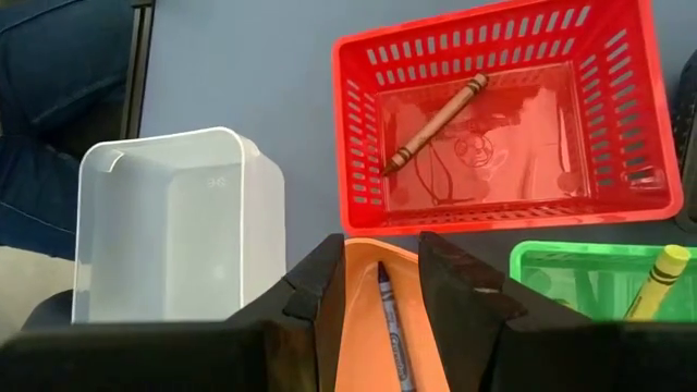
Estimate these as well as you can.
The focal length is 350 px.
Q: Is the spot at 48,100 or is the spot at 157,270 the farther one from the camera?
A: spot at 48,100
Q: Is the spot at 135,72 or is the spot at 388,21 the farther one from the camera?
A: spot at 135,72
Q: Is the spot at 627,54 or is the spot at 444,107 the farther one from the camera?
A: spot at 444,107
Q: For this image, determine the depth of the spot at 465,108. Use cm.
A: 22.9
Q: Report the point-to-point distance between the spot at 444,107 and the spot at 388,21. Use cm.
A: 8.1
